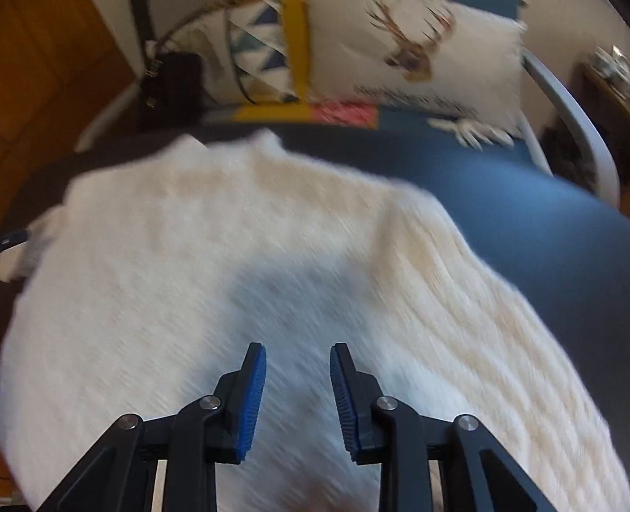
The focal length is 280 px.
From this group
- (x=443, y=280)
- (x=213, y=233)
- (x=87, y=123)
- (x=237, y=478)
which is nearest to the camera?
(x=237, y=478)

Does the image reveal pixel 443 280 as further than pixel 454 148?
No

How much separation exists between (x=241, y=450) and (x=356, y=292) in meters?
0.114

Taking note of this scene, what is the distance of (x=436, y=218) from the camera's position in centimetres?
16.5

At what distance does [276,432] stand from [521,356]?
15.0 cm

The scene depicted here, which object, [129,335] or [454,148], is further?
[454,148]

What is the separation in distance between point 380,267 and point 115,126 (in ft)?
2.990

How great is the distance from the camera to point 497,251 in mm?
174

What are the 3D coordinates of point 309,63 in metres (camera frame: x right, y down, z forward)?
(-0.005, -0.471, 0.557)

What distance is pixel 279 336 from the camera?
15.4 cm

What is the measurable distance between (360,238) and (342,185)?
0.042 meters

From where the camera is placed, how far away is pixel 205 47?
20.80 inches

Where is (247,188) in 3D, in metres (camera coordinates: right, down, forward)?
(-0.053, -0.053, 0.210)

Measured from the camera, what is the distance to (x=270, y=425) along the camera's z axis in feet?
0.418

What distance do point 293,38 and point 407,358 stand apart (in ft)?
2.365

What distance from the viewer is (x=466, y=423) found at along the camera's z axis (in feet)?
0.203

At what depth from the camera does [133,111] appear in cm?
67.4

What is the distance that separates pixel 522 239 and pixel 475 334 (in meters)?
0.100

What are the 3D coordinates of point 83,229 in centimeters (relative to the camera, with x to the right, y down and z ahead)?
(-26.7, -3.6, 23.7)

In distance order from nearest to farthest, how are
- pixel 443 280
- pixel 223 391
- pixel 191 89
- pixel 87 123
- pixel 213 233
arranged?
pixel 223 391, pixel 443 280, pixel 213 233, pixel 191 89, pixel 87 123

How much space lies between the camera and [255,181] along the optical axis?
21.2 cm

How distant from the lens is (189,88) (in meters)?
0.566

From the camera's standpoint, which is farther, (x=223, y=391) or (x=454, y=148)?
(x=454, y=148)
